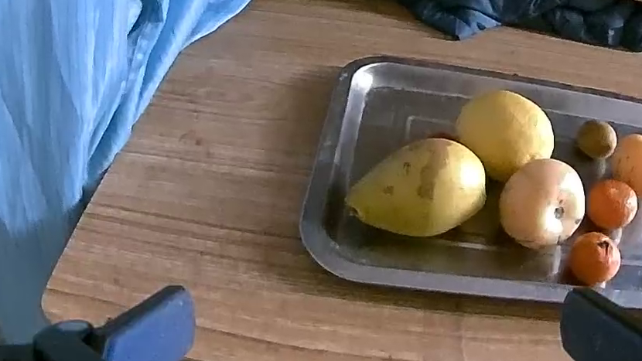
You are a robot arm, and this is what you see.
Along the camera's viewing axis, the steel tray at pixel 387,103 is 0.412 metres out.
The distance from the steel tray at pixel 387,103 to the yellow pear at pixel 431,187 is 0.134 metres.
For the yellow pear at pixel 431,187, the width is 0.049 metres.
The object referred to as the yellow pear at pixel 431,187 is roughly 0.071 metres long.
